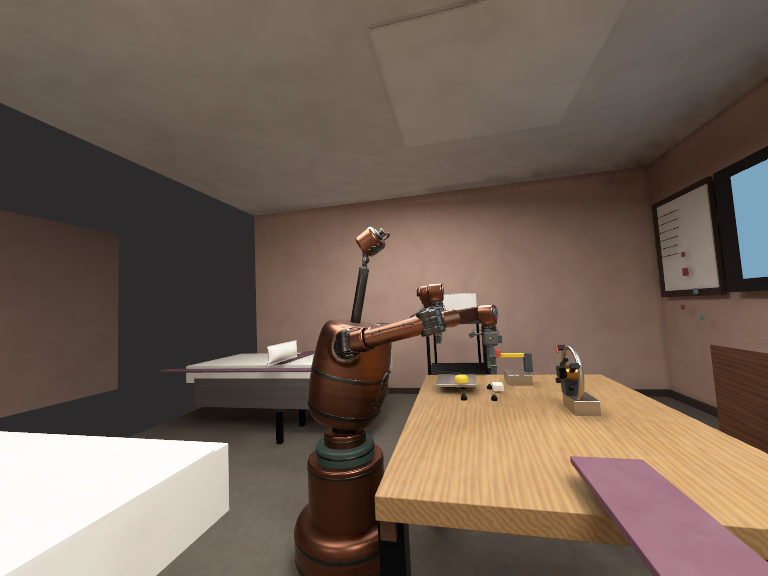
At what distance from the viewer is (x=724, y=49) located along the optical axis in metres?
2.108

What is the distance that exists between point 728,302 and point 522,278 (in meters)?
1.859

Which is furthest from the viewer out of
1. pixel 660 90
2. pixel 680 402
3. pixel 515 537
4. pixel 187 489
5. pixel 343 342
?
pixel 680 402

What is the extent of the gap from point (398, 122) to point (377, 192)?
5.440 feet

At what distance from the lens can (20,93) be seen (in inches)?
86.36

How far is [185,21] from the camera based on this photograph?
172.2cm

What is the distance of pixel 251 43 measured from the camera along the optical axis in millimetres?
1882

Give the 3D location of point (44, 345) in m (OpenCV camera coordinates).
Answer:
(-5.043, 0.854, 4.711)

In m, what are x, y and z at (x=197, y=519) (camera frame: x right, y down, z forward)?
(-0.452, 0.561, 0.768)

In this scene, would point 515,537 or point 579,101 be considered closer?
point 515,537

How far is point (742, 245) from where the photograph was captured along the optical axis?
100.82 inches

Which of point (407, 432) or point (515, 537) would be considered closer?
point (407, 432)

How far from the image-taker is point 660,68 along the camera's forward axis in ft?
7.398

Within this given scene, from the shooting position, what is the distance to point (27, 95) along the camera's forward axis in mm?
2216

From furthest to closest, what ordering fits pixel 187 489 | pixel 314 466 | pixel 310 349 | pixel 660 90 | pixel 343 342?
1. pixel 310 349
2. pixel 660 90
3. pixel 314 466
4. pixel 343 342
5. pixel 187 489

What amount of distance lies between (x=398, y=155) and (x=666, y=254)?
317.6 centimetres

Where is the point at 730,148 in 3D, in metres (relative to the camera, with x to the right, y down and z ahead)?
(3.012, -1.213, 2.757)

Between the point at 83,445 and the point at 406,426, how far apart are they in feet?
3.094

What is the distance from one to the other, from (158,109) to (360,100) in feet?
5.082

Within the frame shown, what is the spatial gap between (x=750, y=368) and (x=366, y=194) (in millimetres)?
3943

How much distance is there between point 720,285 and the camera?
2871 mm

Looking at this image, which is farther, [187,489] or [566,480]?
[187,489]

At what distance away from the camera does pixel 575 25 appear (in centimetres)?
185.6
